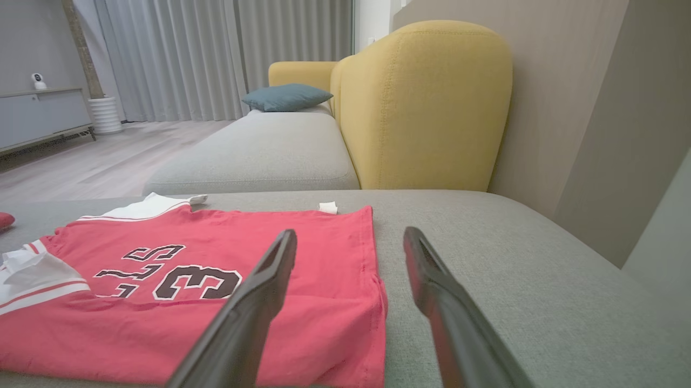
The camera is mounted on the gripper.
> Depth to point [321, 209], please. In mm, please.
About 404 mm.
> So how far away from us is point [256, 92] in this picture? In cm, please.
About 175.6 cm.
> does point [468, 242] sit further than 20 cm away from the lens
Yes.
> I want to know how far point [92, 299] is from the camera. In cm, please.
About 23.3 cm.
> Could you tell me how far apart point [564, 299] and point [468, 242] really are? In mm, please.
About 113 mm.
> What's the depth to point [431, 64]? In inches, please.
About 20.4 in.
